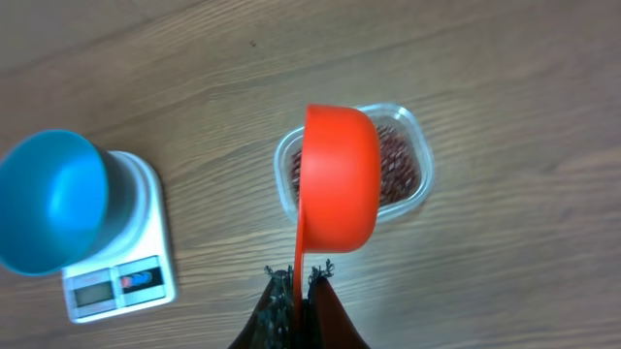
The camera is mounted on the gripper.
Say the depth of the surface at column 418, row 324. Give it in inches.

13.7

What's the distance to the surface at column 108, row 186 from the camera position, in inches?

13.6

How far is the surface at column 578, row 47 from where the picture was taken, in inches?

14.6

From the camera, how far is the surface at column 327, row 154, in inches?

3.6

